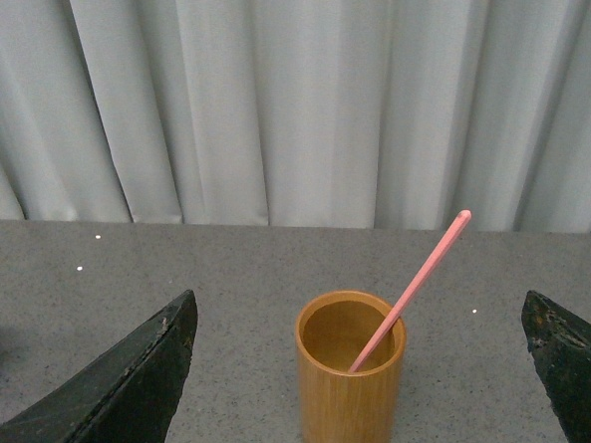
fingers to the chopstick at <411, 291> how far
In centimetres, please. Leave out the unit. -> 18.7
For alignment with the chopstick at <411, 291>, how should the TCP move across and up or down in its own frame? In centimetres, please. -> right: 5.5, down: 11.6
